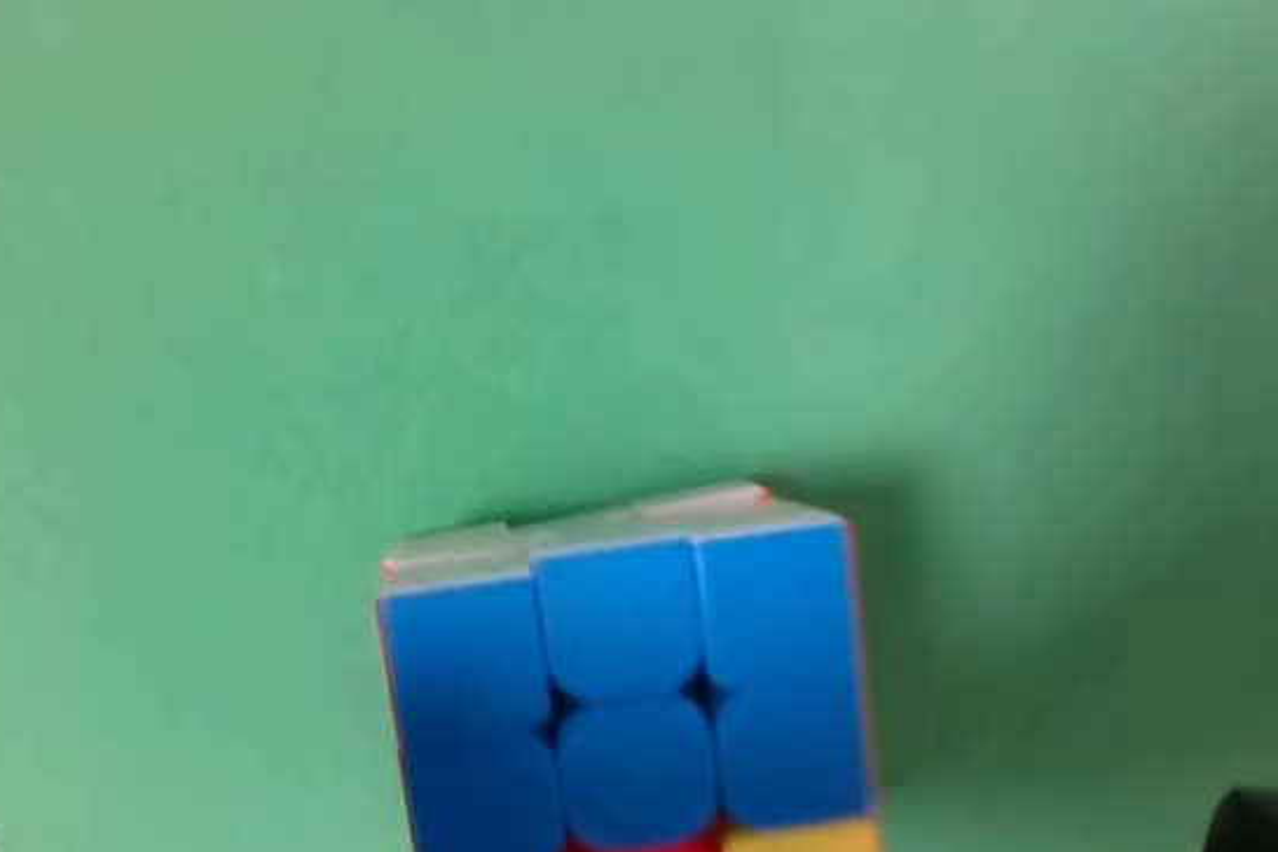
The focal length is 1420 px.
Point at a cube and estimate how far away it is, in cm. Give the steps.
Position in the image: (628, 745)
Opposite edges: (406, 778), (868, 716)
Size in pixels = sqrt((868 - 406)^2 + (778 - 716)^2) = 466 px
Actual size: about 5.7 cm
Depth = focal length * actual size / size in pixels = 1420 * 5.7 / 466 = 17.4 cm
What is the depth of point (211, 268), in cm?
22.1
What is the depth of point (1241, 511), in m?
0.230
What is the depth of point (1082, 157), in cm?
22.2
